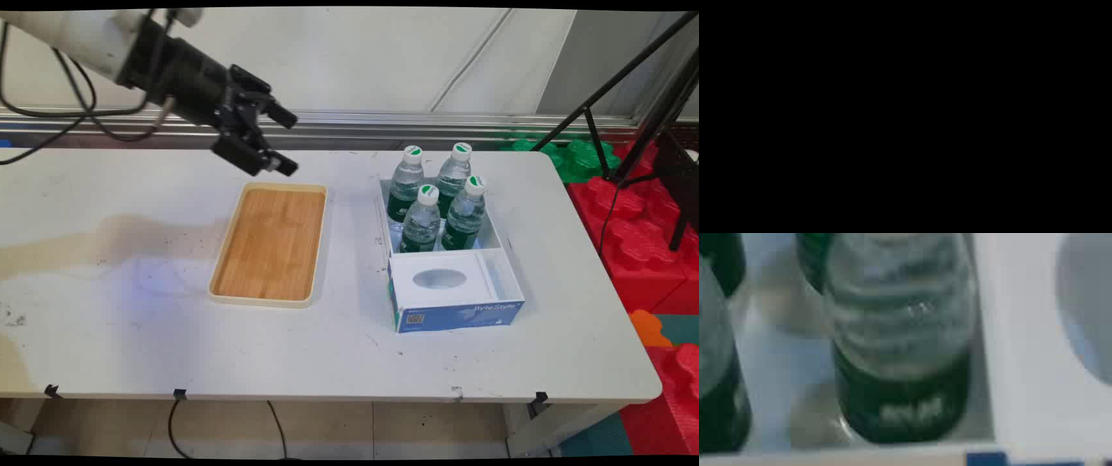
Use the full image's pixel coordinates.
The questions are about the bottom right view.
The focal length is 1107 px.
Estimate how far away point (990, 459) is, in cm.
45.1
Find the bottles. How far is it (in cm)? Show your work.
Position in the image: (892, 294)
Opposite edges: (824, 287), (971, 287)
Apparent size = 971 - 824 = 147 px
Physical size ≈ 5.6 cm
Depth = focal length × physical size / apparent size = 1107 × 5.6 / 147 = 42.2 cm
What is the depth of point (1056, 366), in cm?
46.1
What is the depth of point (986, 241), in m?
0.495
